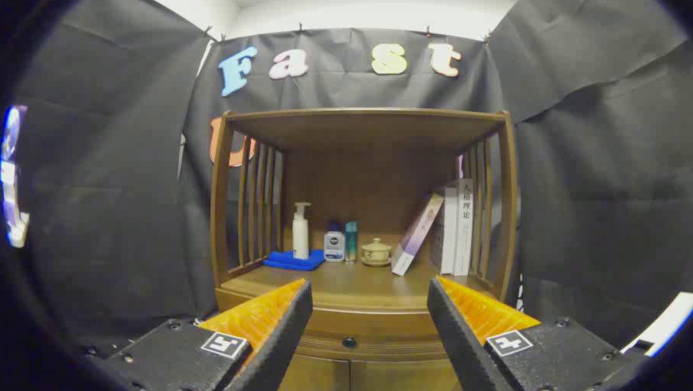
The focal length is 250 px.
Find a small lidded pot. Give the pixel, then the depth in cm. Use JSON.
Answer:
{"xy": [376, 252], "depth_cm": 59.3}

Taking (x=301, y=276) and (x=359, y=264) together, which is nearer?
(x=301, y=276)

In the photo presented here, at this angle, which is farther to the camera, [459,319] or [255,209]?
[255,209]

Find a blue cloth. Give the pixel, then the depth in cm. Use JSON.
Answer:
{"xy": [293, 260], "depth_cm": 56.3}

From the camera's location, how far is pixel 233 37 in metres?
1.223

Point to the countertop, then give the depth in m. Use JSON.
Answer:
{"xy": [361, 283], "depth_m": 0.479}

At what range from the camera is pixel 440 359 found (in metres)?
0.306

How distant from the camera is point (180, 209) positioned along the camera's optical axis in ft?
3.236

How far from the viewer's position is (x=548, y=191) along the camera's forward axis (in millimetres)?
659

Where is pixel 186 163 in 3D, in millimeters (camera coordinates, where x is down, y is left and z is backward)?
(-170, 814, -1044)

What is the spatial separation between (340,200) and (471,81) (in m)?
0.921

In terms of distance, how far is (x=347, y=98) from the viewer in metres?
1.063

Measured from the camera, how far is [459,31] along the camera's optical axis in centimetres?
103.9

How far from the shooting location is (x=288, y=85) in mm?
1093

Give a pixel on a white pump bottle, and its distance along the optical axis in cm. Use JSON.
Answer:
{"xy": [300, 230], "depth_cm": 61.8}

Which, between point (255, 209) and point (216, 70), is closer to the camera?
point (255, 209)

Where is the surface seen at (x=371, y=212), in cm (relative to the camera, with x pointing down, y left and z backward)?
(5.4, -6.7, -66.7)

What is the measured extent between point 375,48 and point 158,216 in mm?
1416

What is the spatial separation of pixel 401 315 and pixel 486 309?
285 mm

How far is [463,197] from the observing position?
482 millimetres

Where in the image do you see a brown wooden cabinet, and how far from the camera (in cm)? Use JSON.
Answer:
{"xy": [361, 318], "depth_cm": 34.3}

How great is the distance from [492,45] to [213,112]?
1.550m
